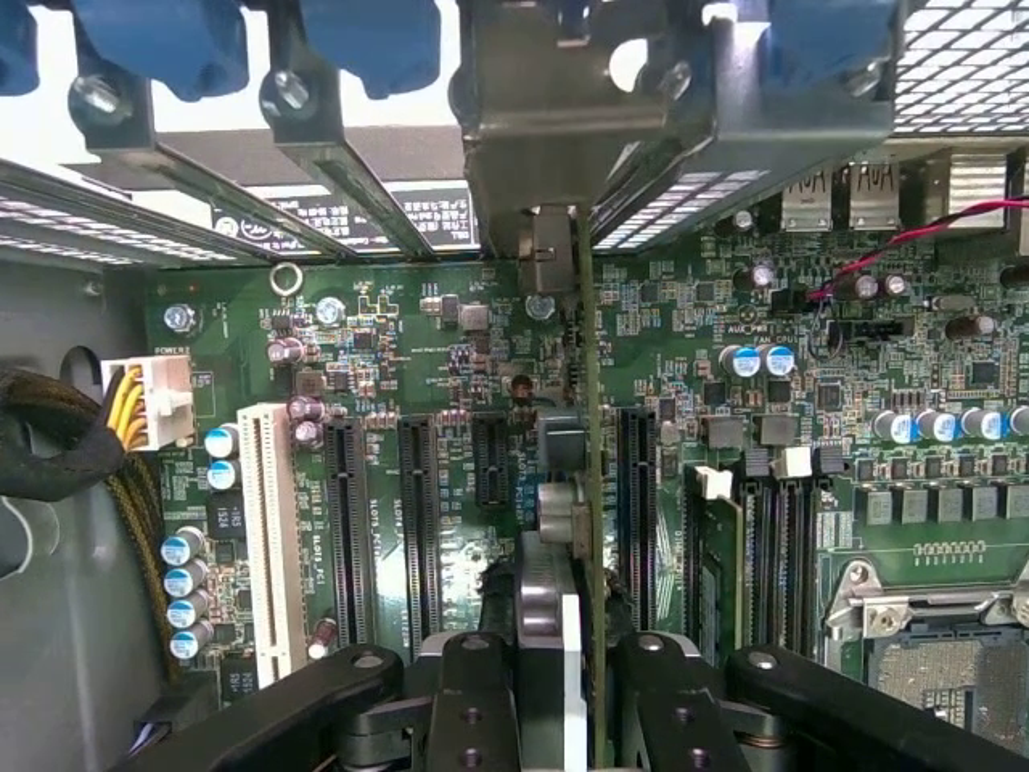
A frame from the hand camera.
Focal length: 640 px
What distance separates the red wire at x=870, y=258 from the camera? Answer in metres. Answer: ~0.149 meters
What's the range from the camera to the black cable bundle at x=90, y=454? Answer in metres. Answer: ~0.133 meters
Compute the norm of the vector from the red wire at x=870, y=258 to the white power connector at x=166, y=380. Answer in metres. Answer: ~0.177 meters
